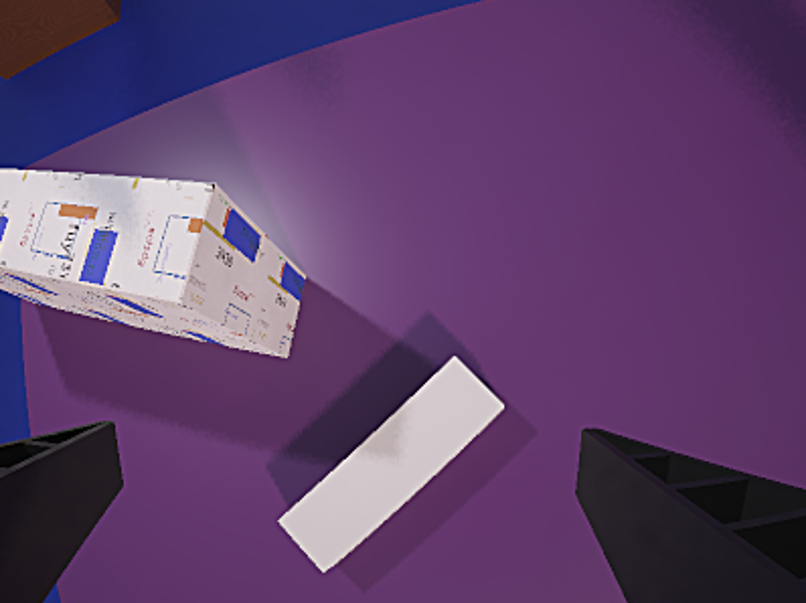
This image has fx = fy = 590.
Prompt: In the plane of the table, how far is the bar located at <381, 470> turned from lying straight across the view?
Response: 43°

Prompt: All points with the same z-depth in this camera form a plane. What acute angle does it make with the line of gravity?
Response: 73°

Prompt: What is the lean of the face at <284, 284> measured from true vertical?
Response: 0°

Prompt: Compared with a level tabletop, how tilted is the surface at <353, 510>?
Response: 0°

